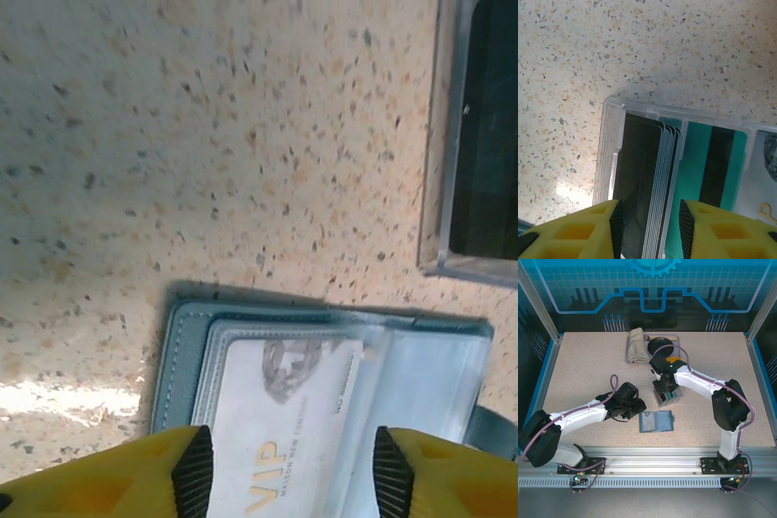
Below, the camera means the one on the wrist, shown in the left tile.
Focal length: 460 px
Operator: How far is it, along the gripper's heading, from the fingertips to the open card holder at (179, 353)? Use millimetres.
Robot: 42 millimetres
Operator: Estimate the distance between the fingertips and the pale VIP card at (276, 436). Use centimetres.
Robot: 6.3 centimetres
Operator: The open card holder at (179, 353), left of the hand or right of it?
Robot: left
